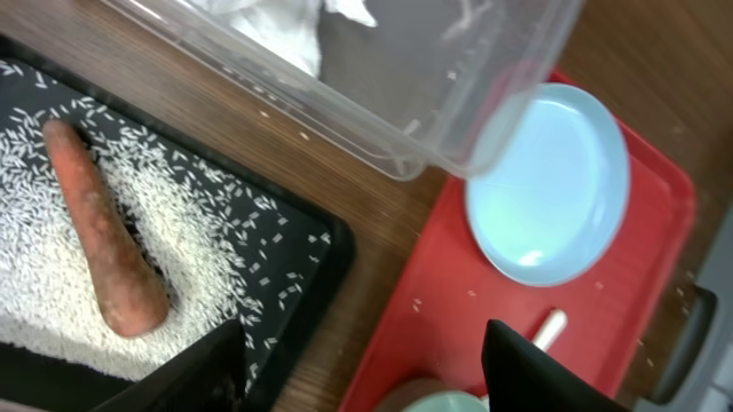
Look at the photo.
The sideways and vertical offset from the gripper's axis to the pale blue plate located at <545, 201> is 7 inches right and 3 inches down.
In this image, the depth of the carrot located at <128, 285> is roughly 9 inches.
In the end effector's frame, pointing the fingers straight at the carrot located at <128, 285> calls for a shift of 6 inches left and 3 inches down.
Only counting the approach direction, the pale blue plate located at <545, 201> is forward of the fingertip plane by 10 inches.
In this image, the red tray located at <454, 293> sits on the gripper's right.
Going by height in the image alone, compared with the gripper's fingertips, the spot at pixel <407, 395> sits lower.
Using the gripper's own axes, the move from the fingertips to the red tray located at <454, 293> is 3 inches right, 6 inches down and 8 inches forward.
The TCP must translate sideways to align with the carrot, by 6 inches left.
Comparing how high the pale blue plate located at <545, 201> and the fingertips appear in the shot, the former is higher.
